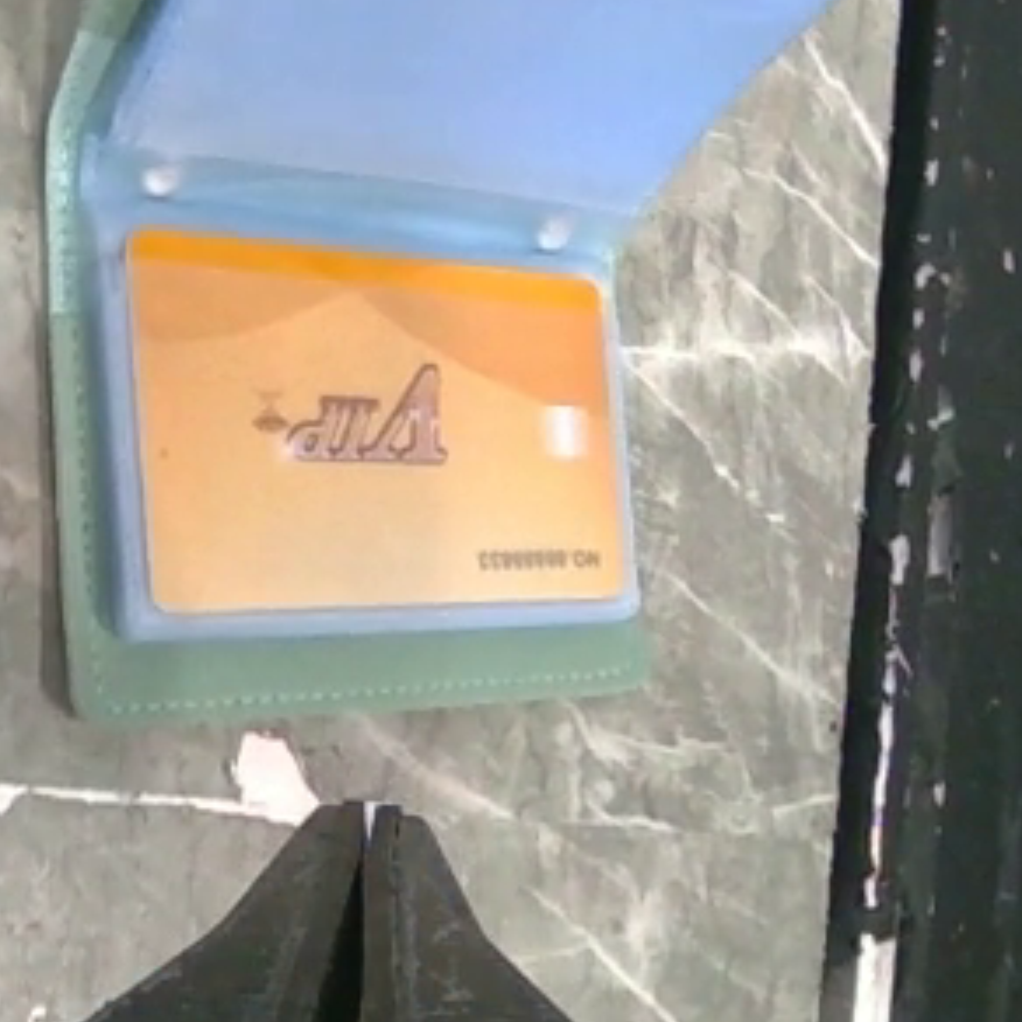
(1) Assess: is the orange-gold card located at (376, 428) too wide for a finger spread of 100 mm? Format: JSON
Solution: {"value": false}
(2) The location of the card holder located at (428, 12): how do I move the orange-gold card located at (376, 428) there, using the camera's left/right, up/down and forward/back? [millimetres] A rough figure will do. Count right and down and forward as positive. Format: JSON
Solution: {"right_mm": 8, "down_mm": -53, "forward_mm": -26}
